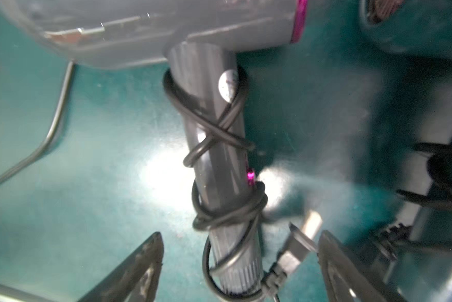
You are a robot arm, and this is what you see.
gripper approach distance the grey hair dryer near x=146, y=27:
0.8 inches
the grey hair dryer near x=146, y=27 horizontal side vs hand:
left
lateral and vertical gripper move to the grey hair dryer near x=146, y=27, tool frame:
1.5 inches left, 3.8 inches up
